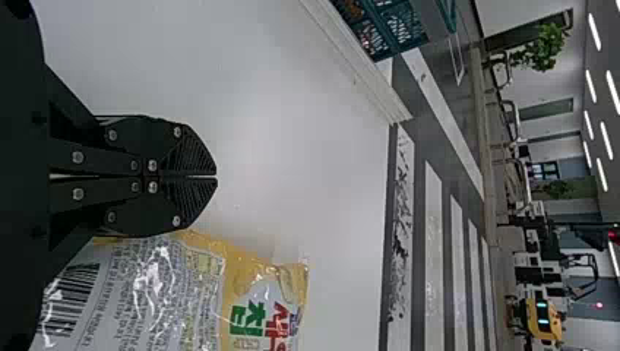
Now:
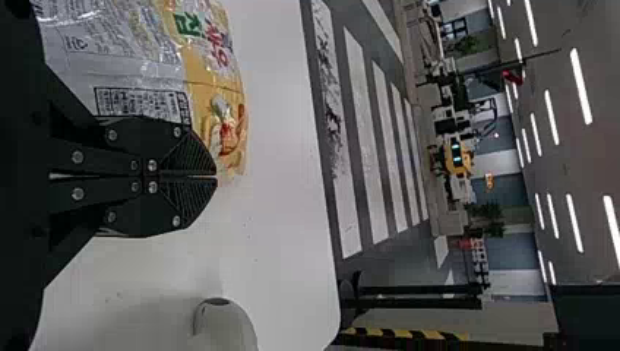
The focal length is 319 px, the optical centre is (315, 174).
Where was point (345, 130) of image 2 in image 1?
[411, 268]
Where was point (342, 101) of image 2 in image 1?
[413, 236]
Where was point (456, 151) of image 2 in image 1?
[543, 311]
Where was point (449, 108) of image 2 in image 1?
[535, 256]
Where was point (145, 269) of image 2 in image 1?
out of view
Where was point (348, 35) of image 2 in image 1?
[429, 170]
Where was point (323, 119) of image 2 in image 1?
[390, 253]
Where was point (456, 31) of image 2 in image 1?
[546, 173]
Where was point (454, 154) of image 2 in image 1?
[539, 314]
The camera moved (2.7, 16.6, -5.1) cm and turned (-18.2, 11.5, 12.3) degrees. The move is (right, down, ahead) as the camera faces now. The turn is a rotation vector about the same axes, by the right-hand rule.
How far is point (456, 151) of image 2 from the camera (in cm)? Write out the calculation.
Match in image 1: (543, 311)
Lens distortion: small
Without the rotation = (543, 311) rotated by (18.2, -11.5, -12.3) degrees = (458, 158)
Disparity in y = 158 - 151 = 7 px, too small to triangulate
Depth by eye: about 634.7 cm
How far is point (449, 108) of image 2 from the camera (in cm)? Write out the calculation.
Match in image 1: (535, 256)
Lens distortion: small
Without the rotation = (535, 256) rotated by (18.2, -11.5, -12.3) degrees = (450, 114)
Disparity in y = 114 - 108 = 6 px, too small to triangulate
Depth by eye: about 837.0 cm
